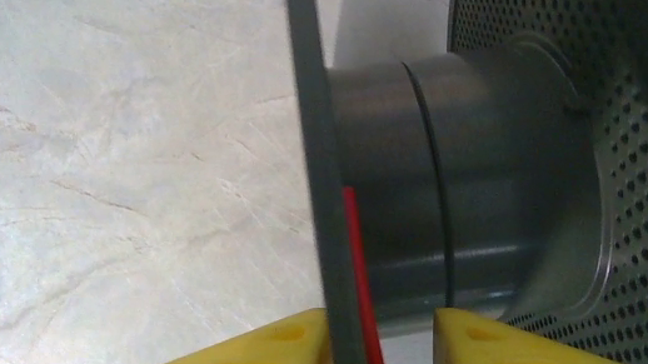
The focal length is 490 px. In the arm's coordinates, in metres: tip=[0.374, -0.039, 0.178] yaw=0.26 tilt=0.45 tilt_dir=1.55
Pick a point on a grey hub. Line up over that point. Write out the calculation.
Grey hub: at (489, 187)
Going straight down, the gripper lands at: (368, 287)
Gap right in the picture ≈ 0.030 m
Gap up in the picture ≈ 0.024 m
Picture right, in the arm's axes = (cos(yaw), sin(yaw)) = (cos(0.26), sin(0.26)) = (0.966, 0.257)
Picture up, in the arm's axes = (-sin(yaw), cos(yaw)) = (-0.257, 0.966)
Move = gap right × picture right + gap up × picture up = 0.030 × (0.966, 0.257) + 0.024 × (-0.257, 0.966) = (0.023, 0.031) m
New position = tip + move = (0.374, -0.039) + (0.023, 0.031) = (0.397, -0.008) m
Length of the move = √(0.023² + 0.031²) = 0.039 m
Lined up to begin with (within 0.02 m)? 0.039 ≥ 0.02, so no
